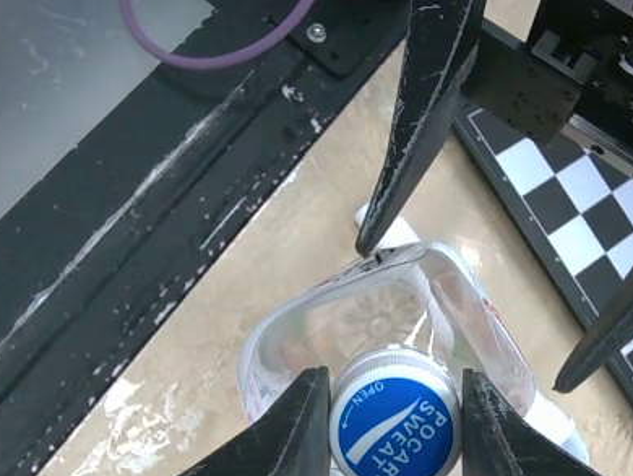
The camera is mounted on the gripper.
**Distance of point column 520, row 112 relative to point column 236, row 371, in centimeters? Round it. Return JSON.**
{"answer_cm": 25}

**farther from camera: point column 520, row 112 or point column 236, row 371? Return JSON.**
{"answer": "point column 236, row 371"}

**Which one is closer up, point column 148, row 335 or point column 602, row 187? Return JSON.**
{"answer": "point column 148, row 335"}

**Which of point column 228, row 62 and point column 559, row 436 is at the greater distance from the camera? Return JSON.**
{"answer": "point column 228, row 62"}

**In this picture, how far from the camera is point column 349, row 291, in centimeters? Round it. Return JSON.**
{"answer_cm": 18}

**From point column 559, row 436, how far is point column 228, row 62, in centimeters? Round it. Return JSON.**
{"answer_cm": 33}

